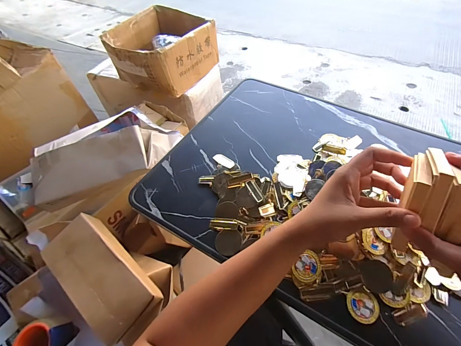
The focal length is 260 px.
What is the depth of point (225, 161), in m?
0.462
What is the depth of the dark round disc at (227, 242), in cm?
36.4
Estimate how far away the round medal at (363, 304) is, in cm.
31.1
